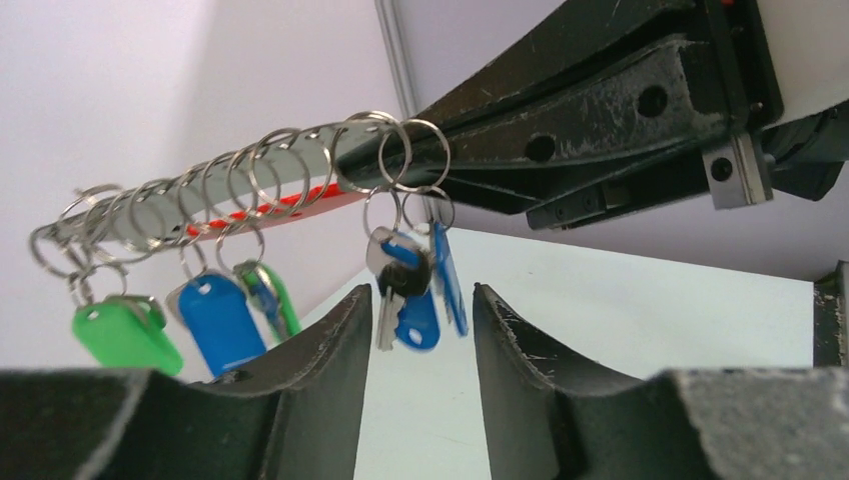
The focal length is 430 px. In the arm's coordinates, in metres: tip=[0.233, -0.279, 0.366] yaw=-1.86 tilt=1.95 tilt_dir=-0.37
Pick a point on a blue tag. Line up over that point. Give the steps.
Blue tag: pixel (210, 302)
Going straight down, the gripper lands at: (422, 295)
Gap right in the image ≈ -0.074 m
Gap up in the image ≈ 0.001 m
Image right, in the arm's axes = (cos(yaw), sin(yaw)) = (cos(-1.86), sin(-1.86)) = (-0.285, -0.958)
Image up, in the arm's axes = (-sin(yaw), cos(yaw)) = (0.958, -0.285)
Move = gap right · image right + gap up · image up = -0.074 · (-0.285, -0.958) + 0.001 · (0.958, -0.285) = (0.022, 0.071) m
New position = tip + move = (0.233, -0.279) + (0.022, 0.071) = (0.255, -0.208) m
Distance to move = √(0.022² + 0.071²) = 0.074 m
Lined up before moving (within 0.02 m)? 0.074 ≥ 0.02, so no
